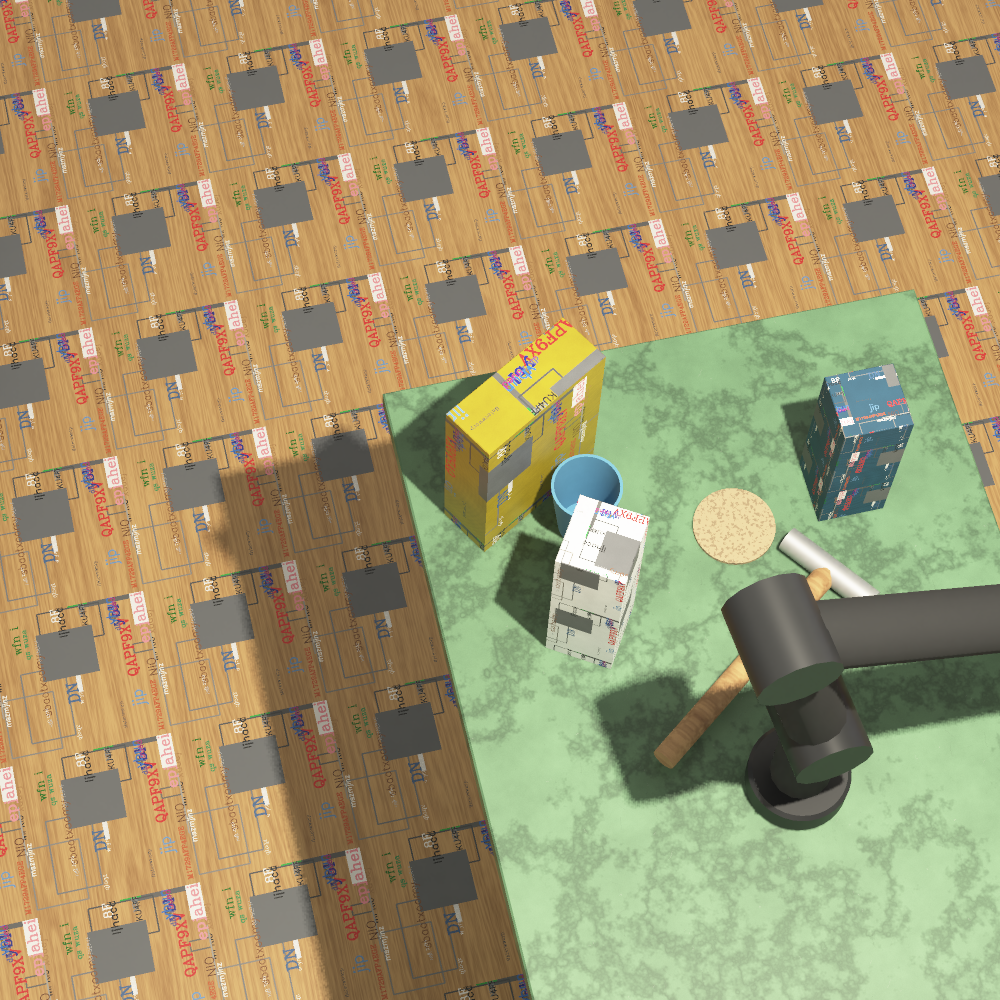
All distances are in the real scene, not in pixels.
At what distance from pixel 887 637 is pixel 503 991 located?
4.086 feet

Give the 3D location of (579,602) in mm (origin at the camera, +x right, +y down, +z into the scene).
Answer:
(77, 99, 2474)

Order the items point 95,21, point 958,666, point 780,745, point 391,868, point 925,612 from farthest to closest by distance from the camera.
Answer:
point 95,21 → point 391,868 → point 958,666 → point 780,745 → point 925,612

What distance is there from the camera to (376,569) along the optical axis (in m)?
3.507

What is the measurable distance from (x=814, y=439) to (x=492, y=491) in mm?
344

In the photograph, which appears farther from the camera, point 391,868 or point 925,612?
point 391,868

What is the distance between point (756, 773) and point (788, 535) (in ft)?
0.871

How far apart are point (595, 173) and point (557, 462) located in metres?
1.264

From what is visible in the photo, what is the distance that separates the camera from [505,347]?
3.663m

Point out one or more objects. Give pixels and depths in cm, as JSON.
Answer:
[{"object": "cup", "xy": [585, 482], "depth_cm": 263.6}, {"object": "box", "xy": [521, 432], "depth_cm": 246.7}]

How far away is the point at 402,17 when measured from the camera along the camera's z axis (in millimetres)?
3908

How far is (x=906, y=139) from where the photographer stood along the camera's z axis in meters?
3.836

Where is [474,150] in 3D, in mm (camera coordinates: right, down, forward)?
(-38, -518, 3807)

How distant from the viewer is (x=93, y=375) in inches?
142.76

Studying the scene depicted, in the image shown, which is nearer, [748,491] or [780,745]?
[780,745]

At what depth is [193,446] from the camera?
3.582 metres

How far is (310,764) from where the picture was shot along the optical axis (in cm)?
338.2

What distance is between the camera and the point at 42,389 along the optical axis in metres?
3.614
